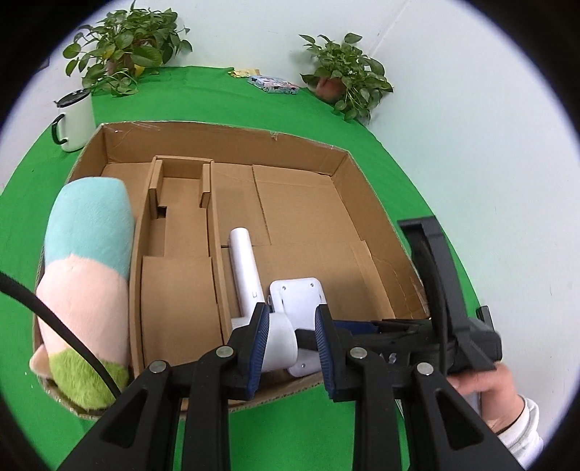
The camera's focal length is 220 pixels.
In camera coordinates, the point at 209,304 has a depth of 18.0 cm.
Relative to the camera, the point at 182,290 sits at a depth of 17.7 cm.
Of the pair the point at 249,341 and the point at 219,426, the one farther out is the point at 249,341.
